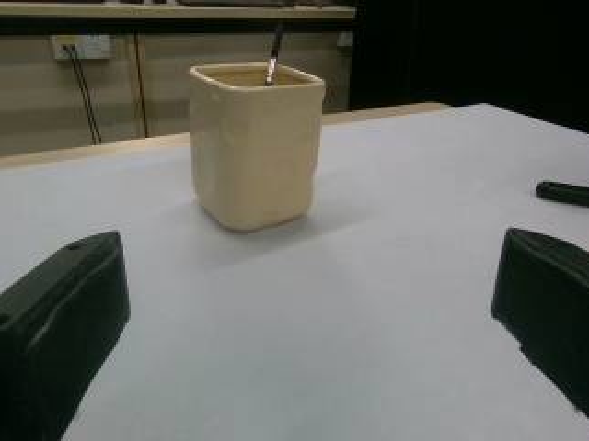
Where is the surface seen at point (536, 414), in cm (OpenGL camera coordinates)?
(11.4, -9.1, -19.3)

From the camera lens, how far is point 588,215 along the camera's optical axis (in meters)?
0.376

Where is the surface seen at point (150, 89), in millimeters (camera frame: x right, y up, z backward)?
(-538, 489, -1450)

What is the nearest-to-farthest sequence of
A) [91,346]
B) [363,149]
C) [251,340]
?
[91,346] < [251,340] < [363,149]

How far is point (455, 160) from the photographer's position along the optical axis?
1.555 feet

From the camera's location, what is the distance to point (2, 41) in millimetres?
1107

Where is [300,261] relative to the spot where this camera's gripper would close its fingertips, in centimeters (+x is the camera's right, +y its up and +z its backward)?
(0.1, -2.1, -16.7)

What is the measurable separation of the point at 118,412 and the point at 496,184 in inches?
15.62

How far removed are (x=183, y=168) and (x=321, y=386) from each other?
27.4 centimetres

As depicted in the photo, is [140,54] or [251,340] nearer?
[251,340]

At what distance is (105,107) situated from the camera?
136.3 centimetres

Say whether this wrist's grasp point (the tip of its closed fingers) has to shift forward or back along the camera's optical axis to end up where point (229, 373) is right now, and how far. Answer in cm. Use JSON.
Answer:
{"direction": "forward", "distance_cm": 8.2}

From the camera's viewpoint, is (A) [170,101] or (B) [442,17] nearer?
(B) [442,17]

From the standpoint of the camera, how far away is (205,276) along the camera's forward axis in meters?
0.258

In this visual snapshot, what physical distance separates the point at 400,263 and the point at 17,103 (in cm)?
136.4

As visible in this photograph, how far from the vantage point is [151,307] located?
0.229m

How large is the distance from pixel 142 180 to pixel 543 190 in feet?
1.251

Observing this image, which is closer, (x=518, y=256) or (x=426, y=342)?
(x=518, y=256)

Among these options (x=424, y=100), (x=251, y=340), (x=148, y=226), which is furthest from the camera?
(x=424, y=100)

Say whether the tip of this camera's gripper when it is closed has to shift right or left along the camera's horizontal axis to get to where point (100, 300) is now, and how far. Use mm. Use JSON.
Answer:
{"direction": "left", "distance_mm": 41}

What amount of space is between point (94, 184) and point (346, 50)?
5.802ft

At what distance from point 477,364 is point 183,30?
1.101 meters

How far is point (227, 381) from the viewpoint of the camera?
191 mm

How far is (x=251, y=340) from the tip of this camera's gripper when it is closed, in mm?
120

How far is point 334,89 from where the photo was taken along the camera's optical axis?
195.2 cm

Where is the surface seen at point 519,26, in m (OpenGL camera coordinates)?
(0.610, 0.528, -1.115)

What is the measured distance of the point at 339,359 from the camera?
21.0 centimetres
